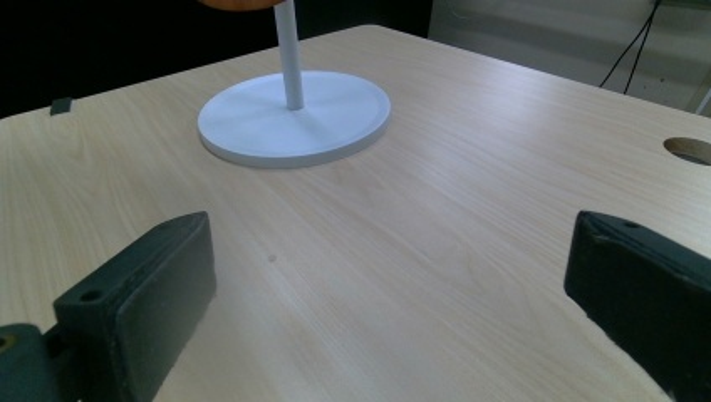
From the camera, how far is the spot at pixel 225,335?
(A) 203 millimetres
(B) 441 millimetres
A

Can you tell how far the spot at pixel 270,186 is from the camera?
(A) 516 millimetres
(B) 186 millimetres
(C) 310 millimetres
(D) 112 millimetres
C

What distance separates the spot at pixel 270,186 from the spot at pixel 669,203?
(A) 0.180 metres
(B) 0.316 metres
B

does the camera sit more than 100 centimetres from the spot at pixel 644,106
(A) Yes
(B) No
B

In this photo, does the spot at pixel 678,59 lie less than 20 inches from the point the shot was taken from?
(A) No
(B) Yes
A

